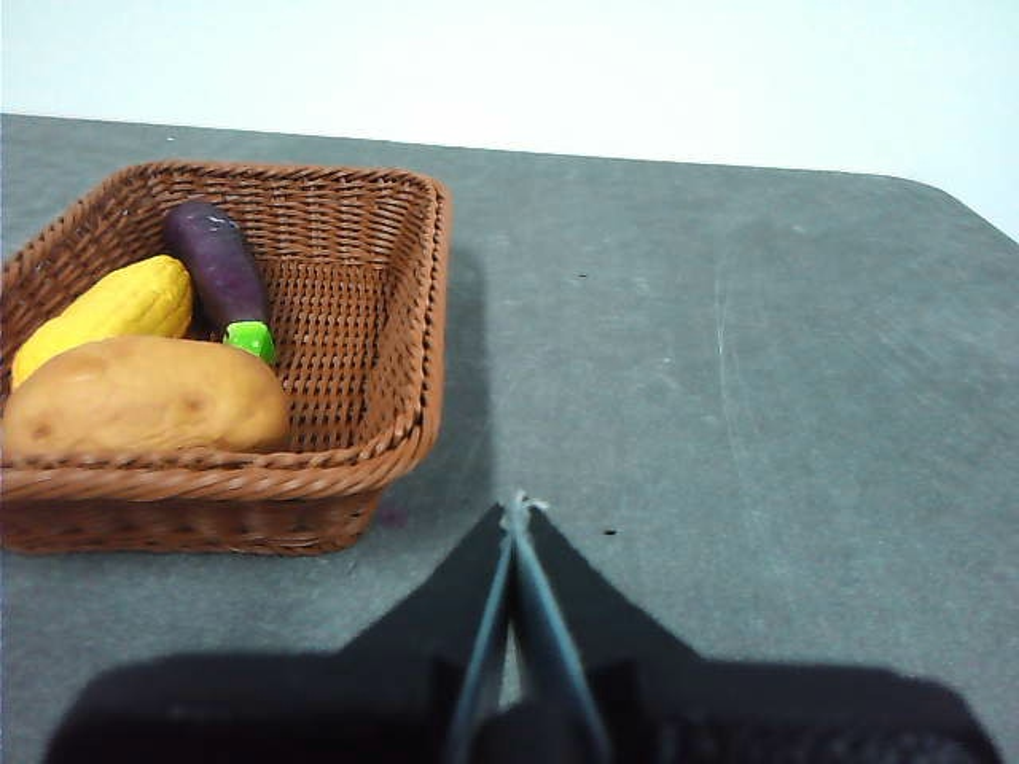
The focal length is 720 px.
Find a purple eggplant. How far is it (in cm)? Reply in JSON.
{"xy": [203, 237], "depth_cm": 37.4}
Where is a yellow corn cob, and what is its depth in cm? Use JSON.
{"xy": [144, 298], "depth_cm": 32.2}
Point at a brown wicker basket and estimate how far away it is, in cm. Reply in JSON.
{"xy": [347, 242], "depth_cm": 44.9}
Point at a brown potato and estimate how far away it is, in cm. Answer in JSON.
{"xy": [121, 393], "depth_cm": 23.6}
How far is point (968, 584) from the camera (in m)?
0.285
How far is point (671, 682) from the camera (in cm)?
5.6
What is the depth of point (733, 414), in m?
0.371
